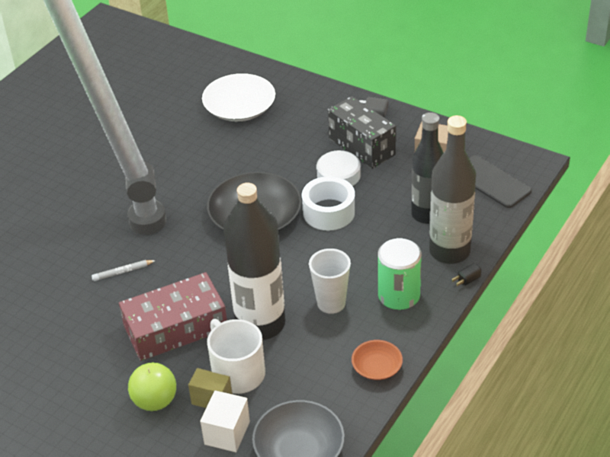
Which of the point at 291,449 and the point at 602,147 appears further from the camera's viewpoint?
the point at 602,147

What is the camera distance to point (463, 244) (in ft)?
7.032

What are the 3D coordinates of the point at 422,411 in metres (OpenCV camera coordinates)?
(0.282, 0.438, 2.845)

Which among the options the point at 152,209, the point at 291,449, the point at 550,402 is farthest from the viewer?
the point at 152,209

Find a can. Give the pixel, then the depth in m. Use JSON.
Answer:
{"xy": [339, 167], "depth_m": 2.324}

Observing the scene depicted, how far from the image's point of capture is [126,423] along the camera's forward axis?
6.361ft

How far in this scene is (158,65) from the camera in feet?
8.715

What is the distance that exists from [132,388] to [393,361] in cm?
43.6

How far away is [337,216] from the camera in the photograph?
2226 millimetres

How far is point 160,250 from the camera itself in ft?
7.308

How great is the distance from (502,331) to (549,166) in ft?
3.405

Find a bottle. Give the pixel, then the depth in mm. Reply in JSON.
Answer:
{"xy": [452, 199], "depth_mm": 2059}

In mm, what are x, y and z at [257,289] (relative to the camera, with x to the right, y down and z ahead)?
(-79, 100, 1966)

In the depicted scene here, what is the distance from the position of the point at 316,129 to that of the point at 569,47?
1.697 m

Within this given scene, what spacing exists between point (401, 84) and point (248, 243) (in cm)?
198.8

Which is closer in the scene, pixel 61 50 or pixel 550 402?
pixel 550 402

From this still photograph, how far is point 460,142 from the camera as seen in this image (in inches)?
78.86

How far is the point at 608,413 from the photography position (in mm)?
2296

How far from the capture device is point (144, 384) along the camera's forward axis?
191.0 centimetres
